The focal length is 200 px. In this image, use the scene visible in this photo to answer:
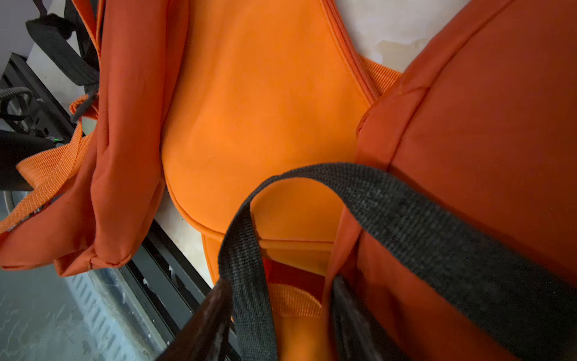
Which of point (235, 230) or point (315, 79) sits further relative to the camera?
point (315, 79)

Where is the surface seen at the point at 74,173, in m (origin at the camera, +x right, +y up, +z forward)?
(-0.178, 0.000, 0.174)

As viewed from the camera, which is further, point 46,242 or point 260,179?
point 46,242

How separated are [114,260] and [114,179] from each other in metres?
0.062

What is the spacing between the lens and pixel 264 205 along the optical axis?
0.111 meters

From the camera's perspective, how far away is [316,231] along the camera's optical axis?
10.5 centimetres

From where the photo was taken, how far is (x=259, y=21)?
0.142 metres

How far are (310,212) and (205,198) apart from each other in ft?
0.228

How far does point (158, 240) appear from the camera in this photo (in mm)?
193

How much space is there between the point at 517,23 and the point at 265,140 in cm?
12.2

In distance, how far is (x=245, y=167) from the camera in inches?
5.16

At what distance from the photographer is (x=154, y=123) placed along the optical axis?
0.482 ft

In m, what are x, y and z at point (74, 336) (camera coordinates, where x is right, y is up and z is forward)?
(-0.224, -0.164, 0.219)

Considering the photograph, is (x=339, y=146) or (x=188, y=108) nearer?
(x=339, y=146)

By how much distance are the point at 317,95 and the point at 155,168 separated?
0.129 m

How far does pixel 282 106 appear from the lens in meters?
0.132

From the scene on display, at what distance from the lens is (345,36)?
129mm
